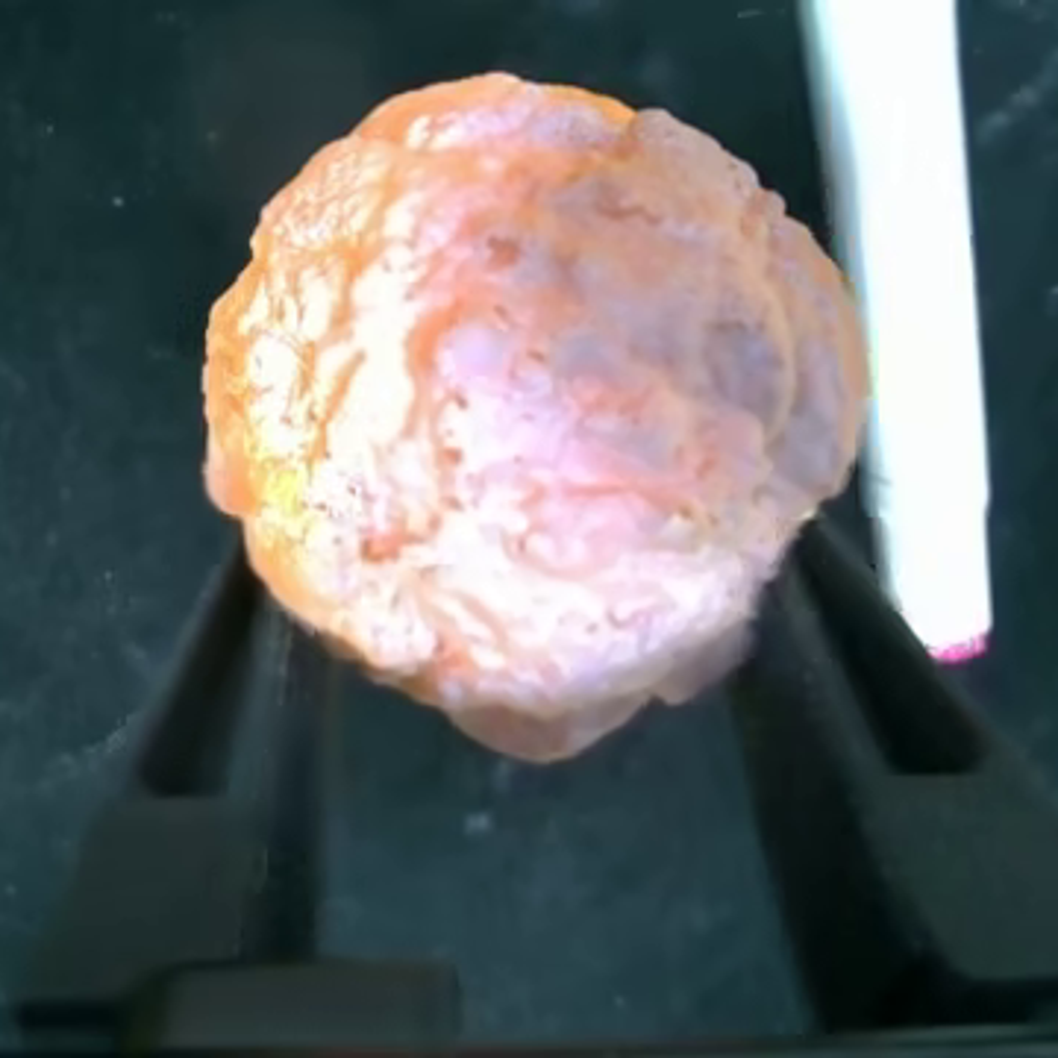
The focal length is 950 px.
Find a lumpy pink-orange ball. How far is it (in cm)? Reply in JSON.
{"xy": [536, 377], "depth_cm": 7.2}
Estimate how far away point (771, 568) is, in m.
0.087
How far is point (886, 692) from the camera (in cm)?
8.2
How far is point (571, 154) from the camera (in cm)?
8.5
